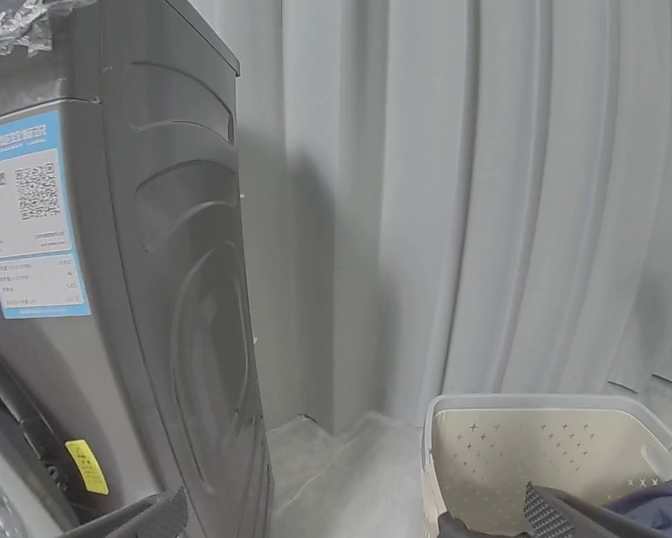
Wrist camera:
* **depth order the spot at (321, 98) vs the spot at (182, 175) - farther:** spot at (321, 98)
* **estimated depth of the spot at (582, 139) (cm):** 71.4
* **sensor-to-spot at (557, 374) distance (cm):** 88.5
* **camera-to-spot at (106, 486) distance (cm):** 21.2
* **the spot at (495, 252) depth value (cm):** 78.0
